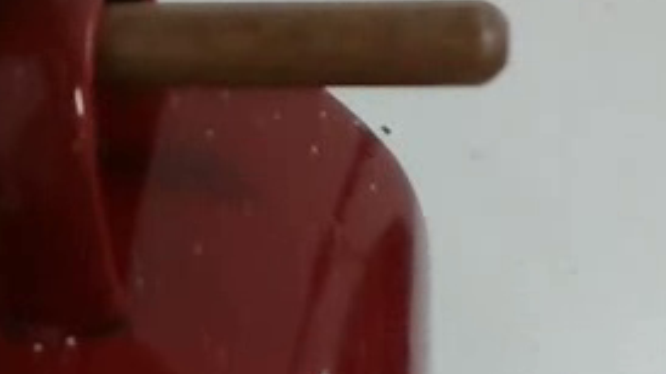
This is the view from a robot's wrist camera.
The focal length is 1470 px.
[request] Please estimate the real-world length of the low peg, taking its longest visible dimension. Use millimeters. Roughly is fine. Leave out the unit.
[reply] 44
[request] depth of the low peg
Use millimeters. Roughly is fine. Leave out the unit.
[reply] 161
